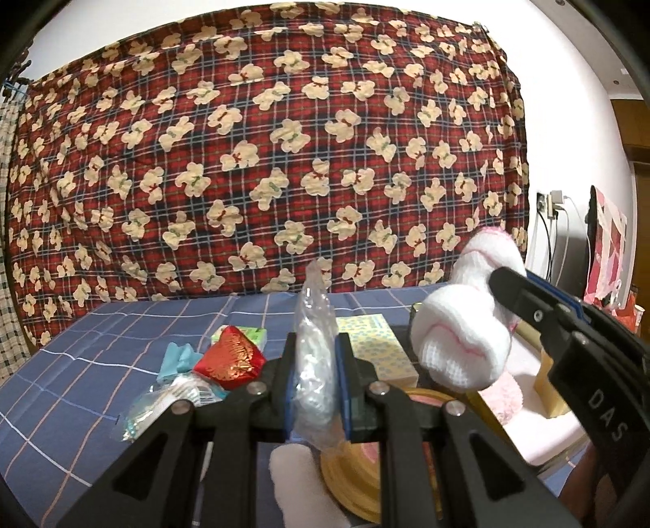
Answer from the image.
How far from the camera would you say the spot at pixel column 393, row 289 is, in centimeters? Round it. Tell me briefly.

56cm from the camera.

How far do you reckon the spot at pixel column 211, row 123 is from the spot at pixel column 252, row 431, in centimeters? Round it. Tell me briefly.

Somewhere around 52cm.

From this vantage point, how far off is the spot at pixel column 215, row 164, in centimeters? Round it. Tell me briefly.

That's 41cm.

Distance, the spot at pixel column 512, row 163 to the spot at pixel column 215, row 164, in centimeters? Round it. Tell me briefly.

roughly 79cm

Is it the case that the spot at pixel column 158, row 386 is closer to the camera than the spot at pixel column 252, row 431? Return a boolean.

false

